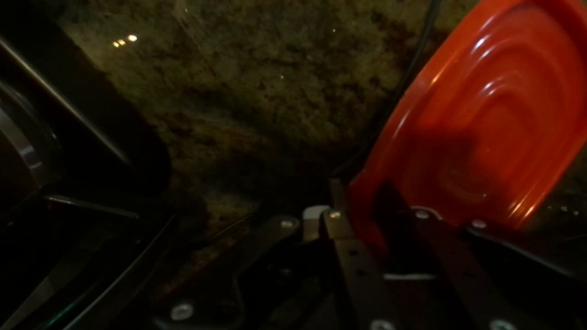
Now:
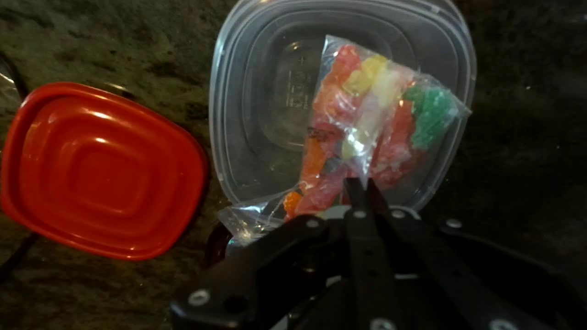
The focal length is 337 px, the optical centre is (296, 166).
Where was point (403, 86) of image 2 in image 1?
out of view
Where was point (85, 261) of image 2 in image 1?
hidden
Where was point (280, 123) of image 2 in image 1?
out of view
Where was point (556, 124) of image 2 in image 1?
out of view
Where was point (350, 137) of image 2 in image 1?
out of view
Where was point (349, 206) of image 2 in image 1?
on the gripper
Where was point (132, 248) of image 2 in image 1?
hidden
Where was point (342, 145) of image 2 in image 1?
out of view
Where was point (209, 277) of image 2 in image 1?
on the gripper
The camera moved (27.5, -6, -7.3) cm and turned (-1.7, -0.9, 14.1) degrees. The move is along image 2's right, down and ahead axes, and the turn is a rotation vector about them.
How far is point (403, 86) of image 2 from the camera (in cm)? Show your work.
In image 1: out of view, so can't triangulate
Estimated depth ≈ 15.5 cm
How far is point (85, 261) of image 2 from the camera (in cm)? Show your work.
In image 1: hidden, so can't triangulate
Estimated depth ≈ 35.7 cm
